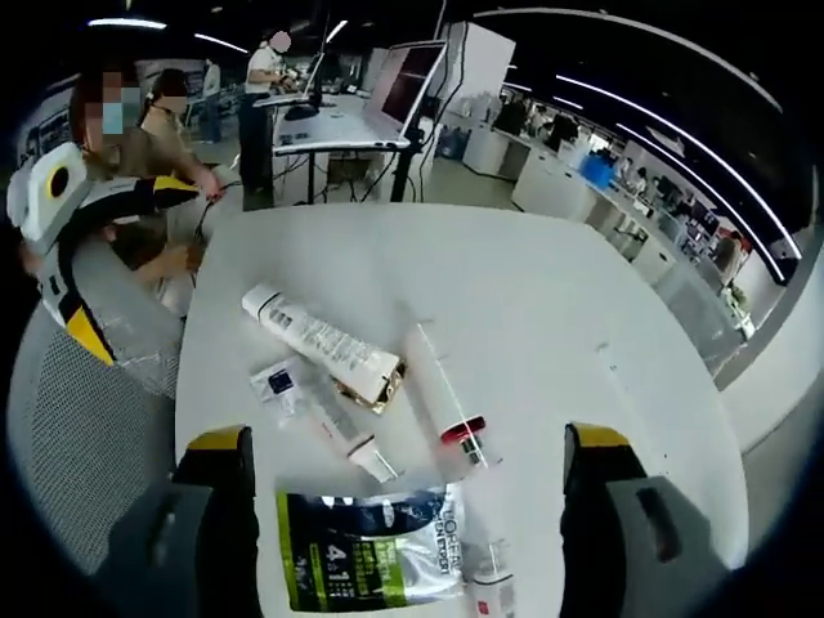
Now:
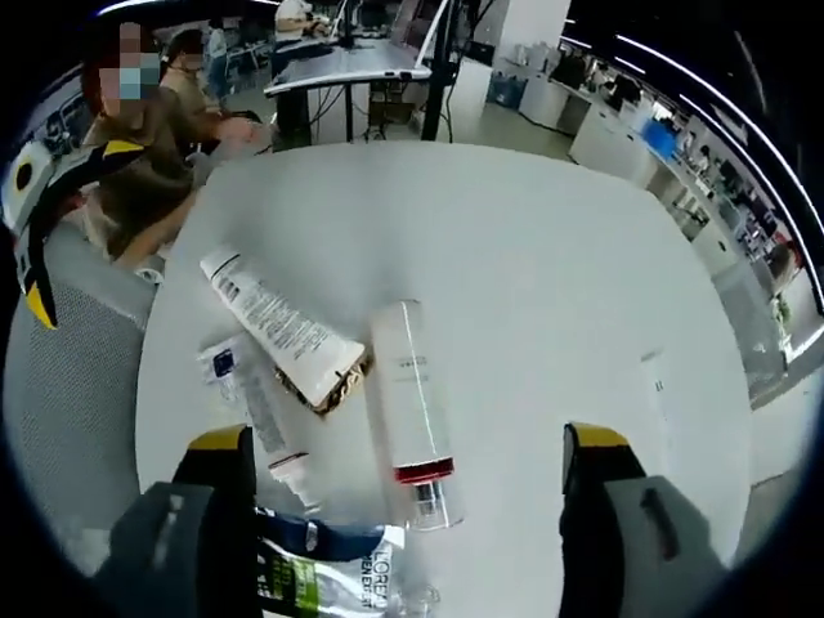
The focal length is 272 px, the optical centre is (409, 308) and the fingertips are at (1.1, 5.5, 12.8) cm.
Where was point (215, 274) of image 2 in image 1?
[263, 308]
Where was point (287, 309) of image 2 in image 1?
[338, 332]
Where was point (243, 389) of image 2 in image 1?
[316, 395]
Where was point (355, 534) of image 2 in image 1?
[424, 502]
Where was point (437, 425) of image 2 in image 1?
[464, 402]
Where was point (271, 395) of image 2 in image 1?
[340, 396]
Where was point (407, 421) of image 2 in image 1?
[443, 404]
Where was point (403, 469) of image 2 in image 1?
[447, 432]
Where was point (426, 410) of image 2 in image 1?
[456, 390]
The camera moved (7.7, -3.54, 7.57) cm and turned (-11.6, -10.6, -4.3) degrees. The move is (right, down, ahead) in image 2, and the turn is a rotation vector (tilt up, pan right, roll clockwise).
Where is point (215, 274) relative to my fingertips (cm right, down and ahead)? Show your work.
In image 1: (263, 308)
Lens distortion: too large to triangulate
Depth ≈ 20.5 cm
Right of the camera ≈ -18.0 cm
Down from the camera ≈ -3.2 cm
Offset = (right, down, depth) - fingertips = (-18.0, -3.2, 20.5) - (1.1, 5.5, 12.8) = (-19.1, -8.7, 7.7) cm
Between the fingers? no
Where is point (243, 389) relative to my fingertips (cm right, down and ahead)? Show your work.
In image 1: (316, 395)
Lens distortion: too large to triangulate
Depth ≈ 16.2 cm
Right of the camera ≈ -11.8 cm
Down from the camera ≈ 5.8 cm
Offset = (right, down, depth) - fingertips = (-11.8, 5.8, 16.2) - (1.1, 5.5, 12.8) = (-12.9, 0.3, 3.4) cm
Between the fingers? no
